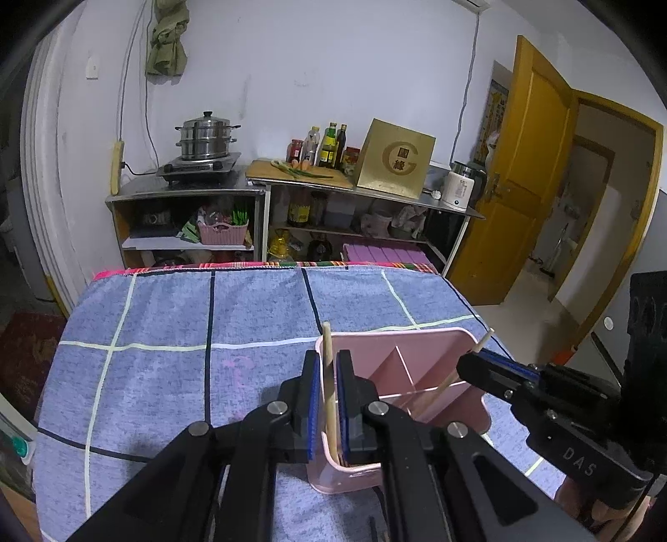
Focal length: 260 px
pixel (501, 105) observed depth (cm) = 110
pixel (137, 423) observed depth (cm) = 20
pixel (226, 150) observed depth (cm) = 98
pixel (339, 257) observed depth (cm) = 152
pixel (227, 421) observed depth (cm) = 24
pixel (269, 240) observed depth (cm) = 136
